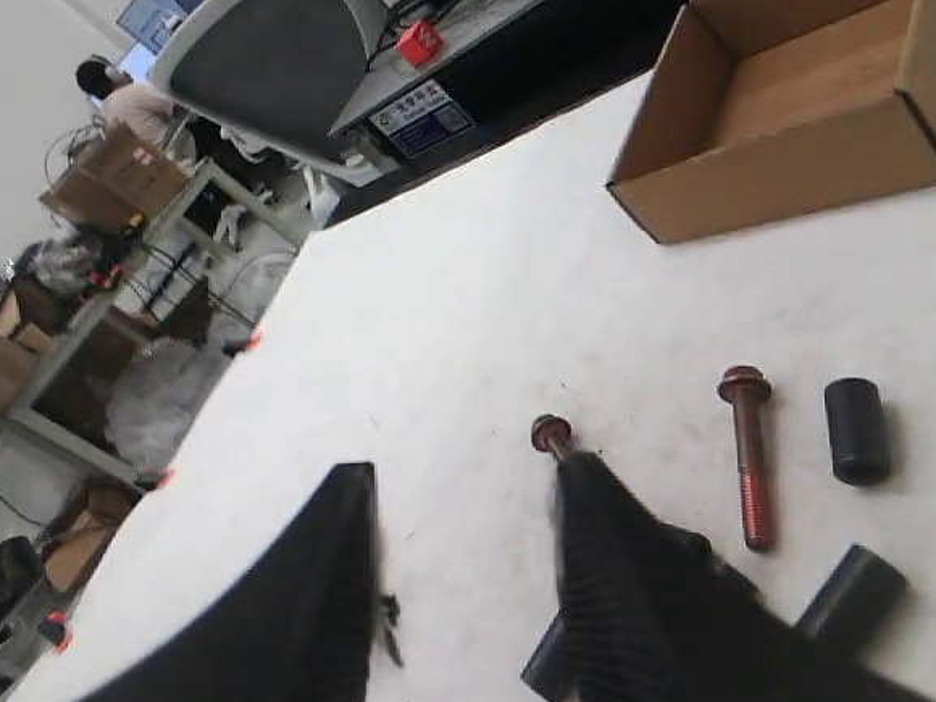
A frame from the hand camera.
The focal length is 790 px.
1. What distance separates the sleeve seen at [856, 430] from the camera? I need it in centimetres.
28.1 cm
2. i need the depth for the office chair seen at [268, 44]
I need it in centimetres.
116.7 cm
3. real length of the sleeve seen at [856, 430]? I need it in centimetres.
4.0 cm
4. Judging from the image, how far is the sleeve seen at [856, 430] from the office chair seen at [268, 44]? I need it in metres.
1.068 m
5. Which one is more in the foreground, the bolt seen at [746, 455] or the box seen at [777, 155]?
the bolt
